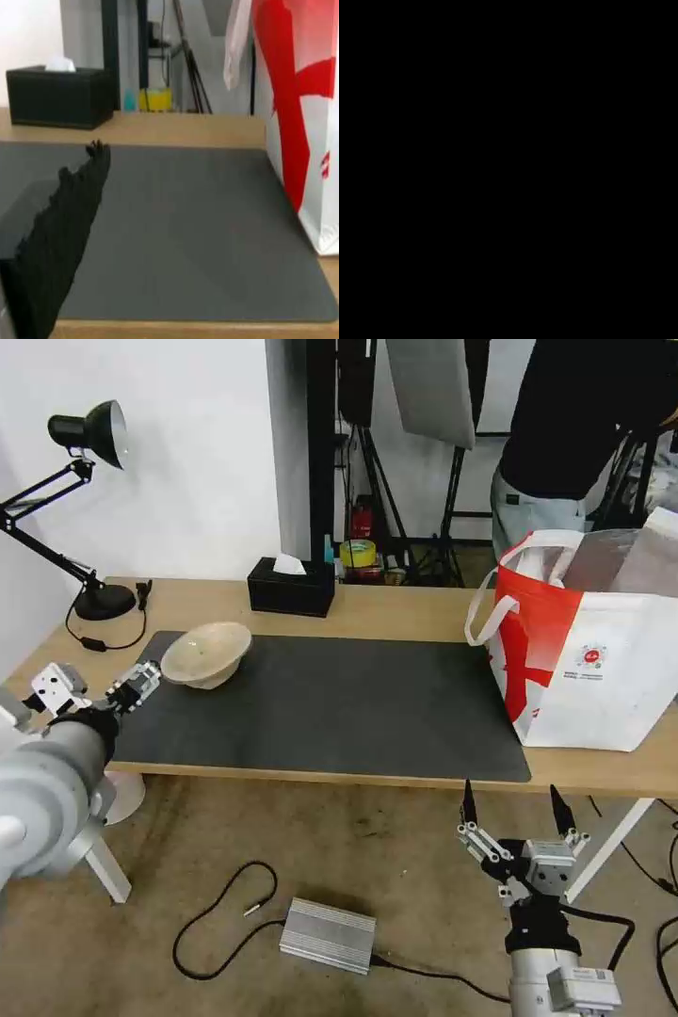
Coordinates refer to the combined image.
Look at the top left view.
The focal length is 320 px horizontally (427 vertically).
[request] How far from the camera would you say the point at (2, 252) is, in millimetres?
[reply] 81 millimetres
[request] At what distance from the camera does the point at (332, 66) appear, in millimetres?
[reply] 299 millimetres
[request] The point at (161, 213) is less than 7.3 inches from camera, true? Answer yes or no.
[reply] no
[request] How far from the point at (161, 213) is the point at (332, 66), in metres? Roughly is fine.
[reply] 0.25 metres
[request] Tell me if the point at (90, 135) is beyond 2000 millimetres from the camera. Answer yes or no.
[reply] no
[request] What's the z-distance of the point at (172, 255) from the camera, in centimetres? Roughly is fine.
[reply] 36 centimetres
